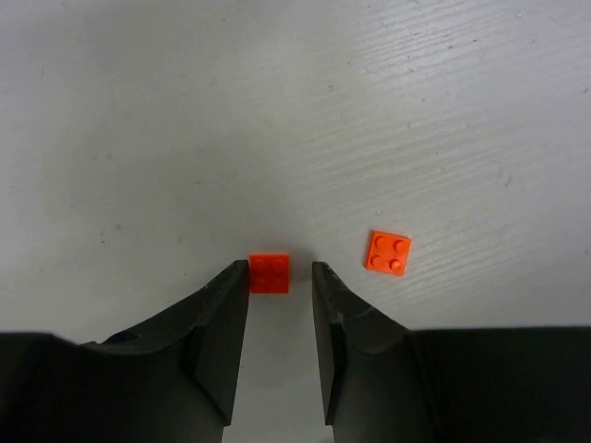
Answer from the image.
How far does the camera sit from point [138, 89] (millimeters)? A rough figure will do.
147
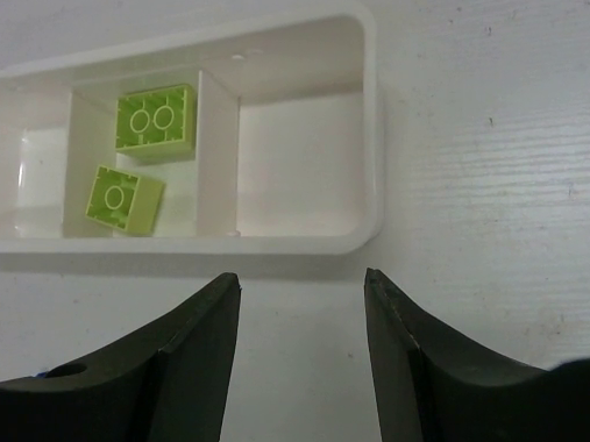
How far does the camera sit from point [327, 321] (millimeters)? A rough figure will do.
232
